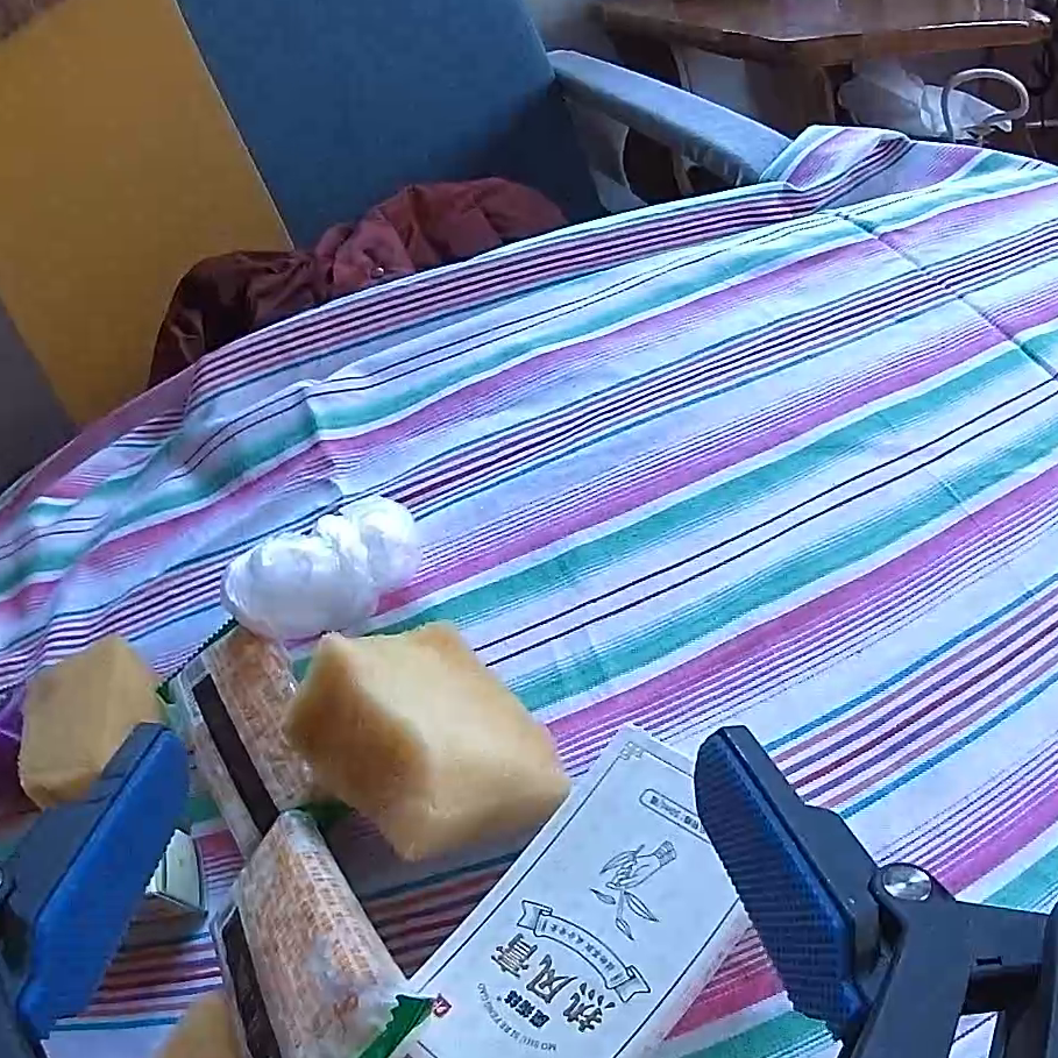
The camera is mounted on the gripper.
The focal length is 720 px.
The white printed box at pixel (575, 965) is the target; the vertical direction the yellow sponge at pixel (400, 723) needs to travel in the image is down.
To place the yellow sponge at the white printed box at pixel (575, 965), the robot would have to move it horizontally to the right in the image.
